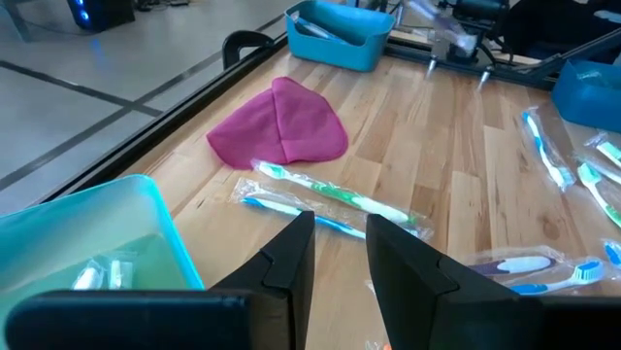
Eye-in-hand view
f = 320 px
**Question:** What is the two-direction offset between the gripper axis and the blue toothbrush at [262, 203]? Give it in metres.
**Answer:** left: 0.064; down: 0.084

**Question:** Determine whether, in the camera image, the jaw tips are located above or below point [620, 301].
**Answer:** Above

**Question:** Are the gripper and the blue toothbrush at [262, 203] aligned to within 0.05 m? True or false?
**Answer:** False

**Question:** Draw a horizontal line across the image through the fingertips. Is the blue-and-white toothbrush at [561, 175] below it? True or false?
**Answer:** False

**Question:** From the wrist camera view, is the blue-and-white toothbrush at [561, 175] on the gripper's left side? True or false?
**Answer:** False

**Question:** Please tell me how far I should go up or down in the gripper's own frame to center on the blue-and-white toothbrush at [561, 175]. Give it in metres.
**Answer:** down: 0.079

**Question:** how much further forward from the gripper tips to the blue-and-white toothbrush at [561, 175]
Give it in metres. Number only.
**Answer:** 0.284

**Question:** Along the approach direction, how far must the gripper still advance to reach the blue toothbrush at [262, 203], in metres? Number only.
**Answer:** 0.207

